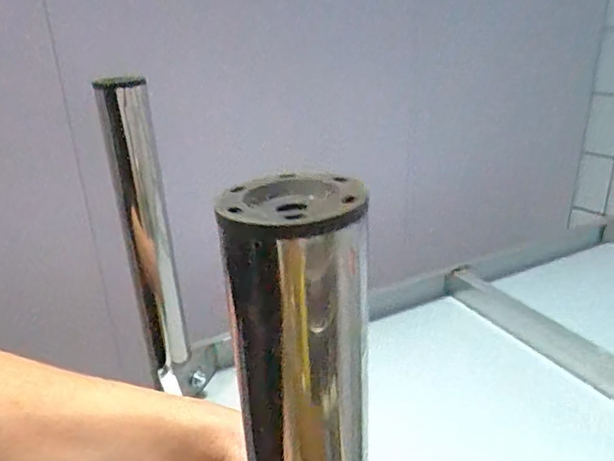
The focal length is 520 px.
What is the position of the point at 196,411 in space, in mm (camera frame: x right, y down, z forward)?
(-65, 107, 308)

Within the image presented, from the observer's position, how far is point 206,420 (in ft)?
1.00

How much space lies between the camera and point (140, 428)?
297mm

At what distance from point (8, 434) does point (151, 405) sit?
76 millimetres

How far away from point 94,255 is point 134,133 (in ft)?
0.40

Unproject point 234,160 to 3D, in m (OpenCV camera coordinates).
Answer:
(-0.059, -0.056, 0.423)

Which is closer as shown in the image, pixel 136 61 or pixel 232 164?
pixel 136 61

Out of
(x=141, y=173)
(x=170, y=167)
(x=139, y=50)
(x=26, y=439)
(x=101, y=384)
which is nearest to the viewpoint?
(x=26, y=439)

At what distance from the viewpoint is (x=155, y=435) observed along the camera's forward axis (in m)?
0.30

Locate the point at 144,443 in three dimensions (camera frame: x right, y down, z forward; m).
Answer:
(-0.093, 0.121, 0.297)

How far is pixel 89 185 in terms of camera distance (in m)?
0.43

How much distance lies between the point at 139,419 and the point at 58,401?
0.156 feet

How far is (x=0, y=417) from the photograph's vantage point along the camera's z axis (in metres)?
0.29

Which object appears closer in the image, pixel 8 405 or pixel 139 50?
pixel 8 405

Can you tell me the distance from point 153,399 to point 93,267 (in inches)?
7.04

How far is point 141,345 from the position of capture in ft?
1.52

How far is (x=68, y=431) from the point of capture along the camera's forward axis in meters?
0.29

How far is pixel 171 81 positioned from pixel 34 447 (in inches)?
9.74

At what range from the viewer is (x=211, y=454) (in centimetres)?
29.7

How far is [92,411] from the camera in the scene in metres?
0.30

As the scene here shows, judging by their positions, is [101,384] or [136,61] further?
[136,61]

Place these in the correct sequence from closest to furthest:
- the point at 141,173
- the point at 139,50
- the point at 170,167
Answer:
the point at 139,50
the point at 141,173
the point at 170,167

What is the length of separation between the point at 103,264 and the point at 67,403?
0.17 metres
